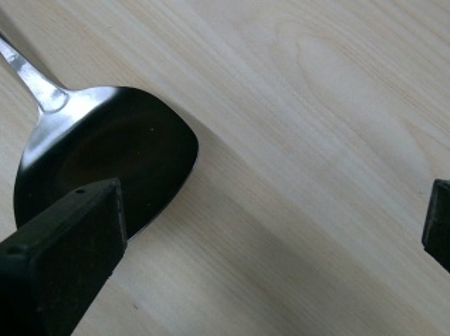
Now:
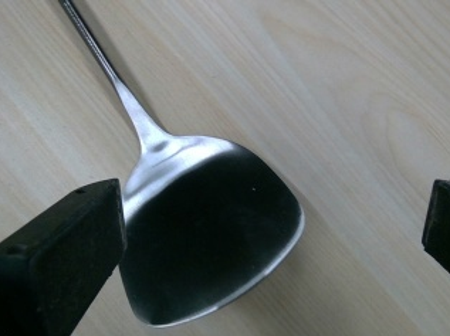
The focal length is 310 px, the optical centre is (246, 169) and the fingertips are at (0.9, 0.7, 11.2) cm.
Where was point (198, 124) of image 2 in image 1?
[97, 75]
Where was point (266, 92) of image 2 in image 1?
[166, 35]
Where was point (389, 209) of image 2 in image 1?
[309, 136]
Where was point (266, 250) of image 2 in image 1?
[166, 185]
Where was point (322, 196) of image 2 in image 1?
[235, 132]
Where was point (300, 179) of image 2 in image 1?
[209, 117]
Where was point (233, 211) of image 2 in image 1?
[132, 155]
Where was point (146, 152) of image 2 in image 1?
[44, 111]
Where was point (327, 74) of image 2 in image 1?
[229, 8]
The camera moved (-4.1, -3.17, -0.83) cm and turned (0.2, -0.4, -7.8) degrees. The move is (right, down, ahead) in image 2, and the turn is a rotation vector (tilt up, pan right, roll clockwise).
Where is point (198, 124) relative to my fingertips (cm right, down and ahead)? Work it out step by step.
Match in image 1: (97, 75)
Lens distortion: small
With the camera's turn undone = (97, 75) rotated by (-0.2, 0.4, 7.8) degrees = (114, 57)
Parallax in x = 114 - 198 = -84 px
Pixels from centre = 114 - 246 = -132 px
Depth = (focal length * move right - pixels from centre * move ahead) / parallax = (310 * (-4.1) - (-132) * (-0.83)) / (-84) = (-1271 - 109.56) / (-84) = -1380.56 / (-84) = 16.4 cm
Right of the camera = (x - centre x) * depth / focal length = (198 - 246) * 16.4 / 310 = -2.5 cm
Down from the camera = (y - centre y) * depth / focal length = (124 - 169) * 16.4 / 310 = -2.4 cm
From the fingertips = (right, down, depth) - fingertips = (-2.5, -2.4, 16.4) - (0.9, 0.7, 11.2) = (-3.4, -3.1, 5.2) cm
Between the fingers? no
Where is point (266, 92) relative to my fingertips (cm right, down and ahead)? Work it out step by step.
Match in image 1: (166, 35)
Lens distortion: small
With the camera's turn undone = (166, 35) rotated by (-0.2, 0.4, 7.8) degrees = (187, 27)
Parallax in x = 187 - 266 = -79 px
Pixels from centre = 187 - 246 = -59 px
Depth = (focal length * move right - pixels from centre * move ahead) / parallax = (310 * (-4.1) - (-59) * (-0.83)) / (-79) = (-1271 - 48.97) / (-79) = -1319.97 / (-79) = 16.7 cm
Right of the camera = (x - centre x) * depth / focal length = (266 - 246) * 16.7 / 310 = 1.1 cm
Down from the camera = (y - centre y) * depth / focal length = (92 - 169) * 16.7 / 310 = -4.1 cm
From the fingertips = (right, down, depth) - fingertips = (1.1, -4.1, 16.7) - (0.9, 0.7, 11.2) = (0.2, -4.8, 5.5) cm
Between the fingers? no
